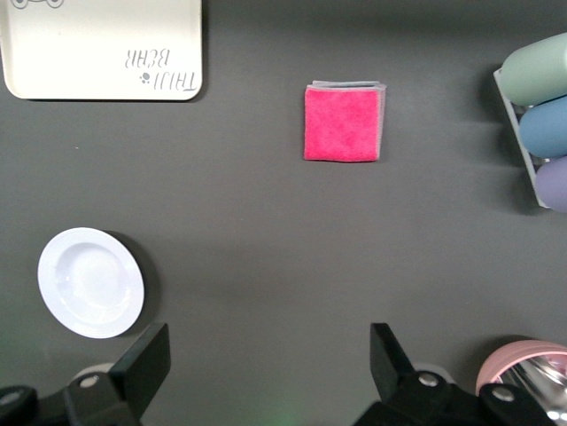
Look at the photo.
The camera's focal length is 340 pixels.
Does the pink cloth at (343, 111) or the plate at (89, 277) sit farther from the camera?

I think the plate.

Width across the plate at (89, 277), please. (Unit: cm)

Just about 22.1 cm.

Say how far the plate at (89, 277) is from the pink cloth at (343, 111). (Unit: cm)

Just about 57.4 cm.

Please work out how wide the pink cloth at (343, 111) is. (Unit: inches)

Around 4.6 in across.

